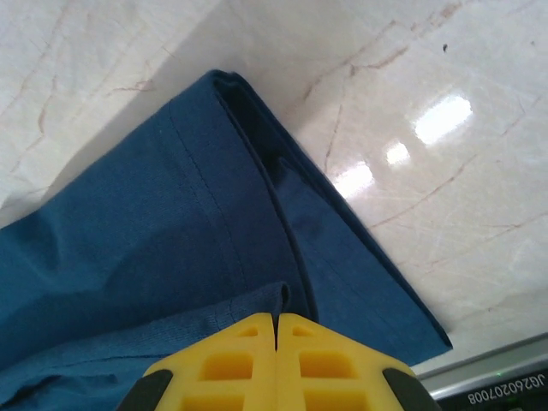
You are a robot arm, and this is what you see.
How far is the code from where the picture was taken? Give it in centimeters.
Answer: 20.3
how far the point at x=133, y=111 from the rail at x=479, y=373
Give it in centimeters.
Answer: 24.1
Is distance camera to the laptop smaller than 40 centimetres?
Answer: no laptop in view
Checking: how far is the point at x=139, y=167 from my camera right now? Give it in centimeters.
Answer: 13.4
